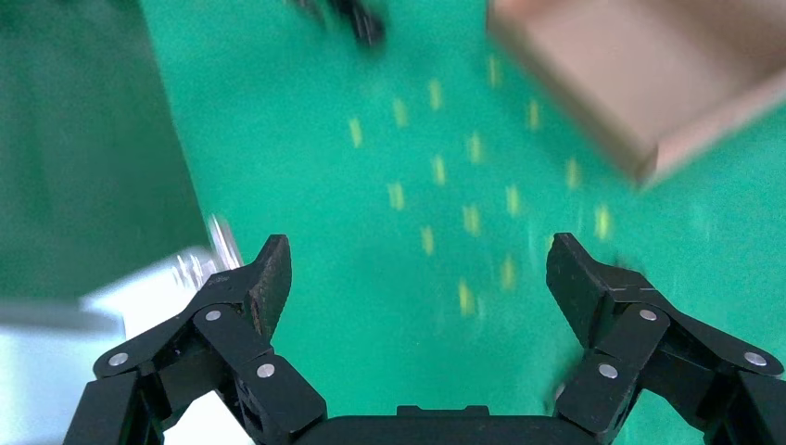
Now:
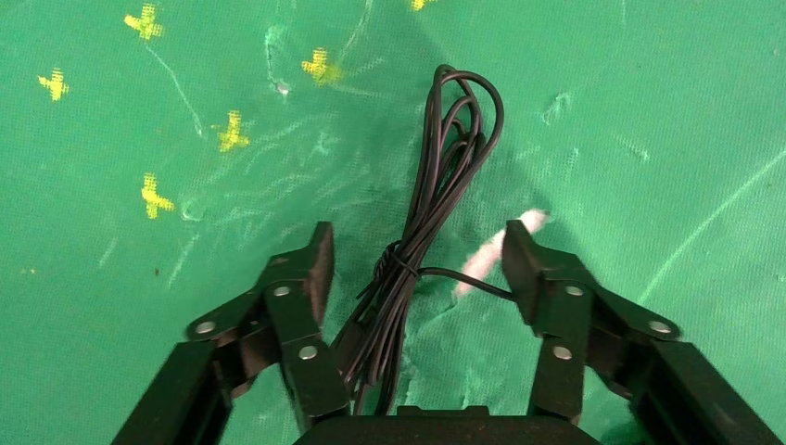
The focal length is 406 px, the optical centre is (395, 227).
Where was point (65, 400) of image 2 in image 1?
[393, 370]
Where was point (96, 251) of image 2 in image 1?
[420, 303]
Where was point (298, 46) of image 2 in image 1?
[522, 231]
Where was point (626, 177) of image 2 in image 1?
hidden
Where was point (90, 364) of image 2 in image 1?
[407, 356]
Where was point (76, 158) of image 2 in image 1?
[418, 260]
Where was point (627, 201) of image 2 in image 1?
hidden
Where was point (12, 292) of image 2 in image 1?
[379, 314]
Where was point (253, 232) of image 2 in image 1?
[492, 309]
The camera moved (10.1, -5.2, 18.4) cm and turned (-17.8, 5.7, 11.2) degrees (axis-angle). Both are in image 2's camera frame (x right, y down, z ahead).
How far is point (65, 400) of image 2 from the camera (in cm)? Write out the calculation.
Match in image 1: (393, 370)
Lens distortion: small
With the camera's turn undone = (393, 370) rotated by (17.8, -5.7, -11.2) degrees = (368, 241)
Parallax in x = 368 − 65 = 303 px
Pixels from centre = 368 − 395 = -27 px
Depth = (focal length × move right − pixels from centre × move ahead) / parallax = (406 × 10.1 − (-27) × 18.4) / 303 = (4100.6 − (-496.8)) / 303 = 4597.4 / 303 = 15.2 cm
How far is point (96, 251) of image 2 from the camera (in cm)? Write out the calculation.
Match in image 1: (420, 303)
Lens distortion: small
With the camera's turn undone = (420, 303) rotated by (17.8, -5.7, -11.2) degrees = (381, 174)
Parallax in x = 381 − 96 = 285 px
Pixels from centre = 381 − 395 = -14 px
Depth = (focal length × move right − pixels from centre × move ahead) / parallax = (406 × 10.1 − (-14) × 18.4) / 285 = (4100.6 − (-257.6)) / 285 = 4358.2 / 285 = 15.3 cm
